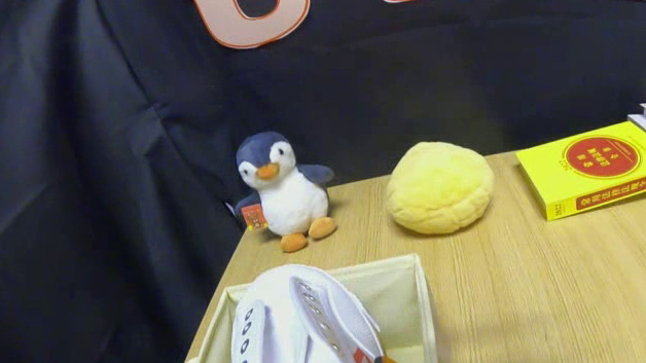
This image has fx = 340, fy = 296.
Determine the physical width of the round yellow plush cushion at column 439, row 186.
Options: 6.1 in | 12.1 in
6.1 in
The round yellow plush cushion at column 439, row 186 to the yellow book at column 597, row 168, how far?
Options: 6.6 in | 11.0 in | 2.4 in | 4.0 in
11.0 in
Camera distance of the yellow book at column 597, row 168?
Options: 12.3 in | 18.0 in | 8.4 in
18.0 in
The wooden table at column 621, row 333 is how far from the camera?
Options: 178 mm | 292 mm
292 mm
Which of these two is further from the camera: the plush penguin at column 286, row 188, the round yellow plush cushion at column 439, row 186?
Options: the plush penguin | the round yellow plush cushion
the plush penguin
